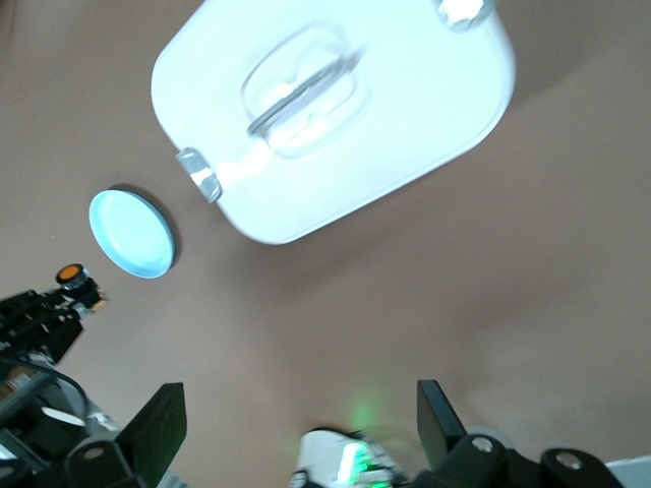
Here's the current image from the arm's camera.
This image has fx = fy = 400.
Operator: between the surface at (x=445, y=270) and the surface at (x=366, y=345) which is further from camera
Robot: Looks like the surface at (x=366, y=345).
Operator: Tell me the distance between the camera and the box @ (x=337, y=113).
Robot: 365mm.
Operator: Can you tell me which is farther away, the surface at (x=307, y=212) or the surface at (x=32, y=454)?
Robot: the surface at (x=307, y=212)
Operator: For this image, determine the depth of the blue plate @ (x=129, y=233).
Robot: About 757mm from the camera.
